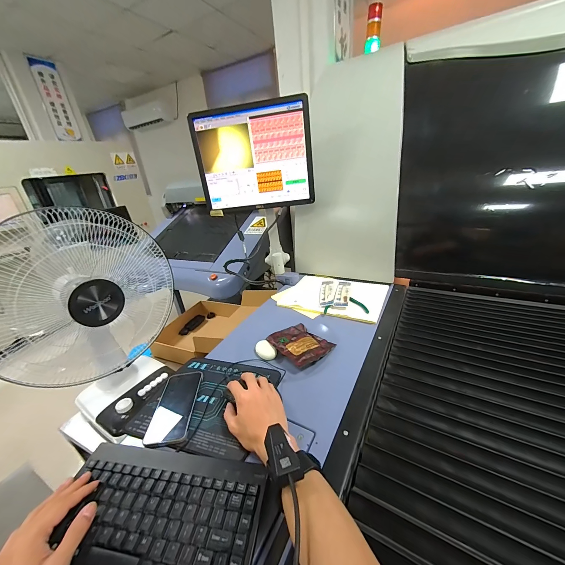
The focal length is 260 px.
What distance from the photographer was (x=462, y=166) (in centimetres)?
133.6

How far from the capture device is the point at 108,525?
12.94 inches

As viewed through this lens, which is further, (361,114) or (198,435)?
(361,114)

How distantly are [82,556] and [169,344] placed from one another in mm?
955

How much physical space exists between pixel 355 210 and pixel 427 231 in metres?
0.900

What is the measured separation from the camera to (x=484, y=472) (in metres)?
0.386

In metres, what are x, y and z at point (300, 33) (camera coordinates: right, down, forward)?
(0.104, -1.464, 1.505)

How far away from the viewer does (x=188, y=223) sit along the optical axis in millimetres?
2415

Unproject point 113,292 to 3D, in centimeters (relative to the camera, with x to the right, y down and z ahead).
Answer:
(-46.9, 2.7, 70.9)

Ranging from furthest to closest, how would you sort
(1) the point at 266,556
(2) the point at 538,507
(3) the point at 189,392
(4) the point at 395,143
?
(4) the point at 395,143
(3) the point at 189,392
(2) the point at 538,507
(1) the point at 266,556

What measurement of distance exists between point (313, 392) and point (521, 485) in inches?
12.77

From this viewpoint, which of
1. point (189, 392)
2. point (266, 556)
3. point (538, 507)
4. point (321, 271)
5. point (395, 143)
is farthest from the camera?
point (321, 271)

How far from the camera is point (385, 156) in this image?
82.2 cm

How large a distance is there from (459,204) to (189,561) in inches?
69.29

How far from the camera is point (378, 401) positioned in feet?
1.596

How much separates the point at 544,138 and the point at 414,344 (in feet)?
3.832

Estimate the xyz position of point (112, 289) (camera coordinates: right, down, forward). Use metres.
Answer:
(-0.470, 0.020, 0.705)

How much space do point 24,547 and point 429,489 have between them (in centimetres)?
50.7

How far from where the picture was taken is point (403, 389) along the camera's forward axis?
0.512 meters

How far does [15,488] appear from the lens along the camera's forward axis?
656 mm

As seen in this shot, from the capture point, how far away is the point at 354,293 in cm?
84.8

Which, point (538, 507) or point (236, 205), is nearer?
point (538, 507)

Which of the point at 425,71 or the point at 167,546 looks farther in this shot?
the point at 425,71
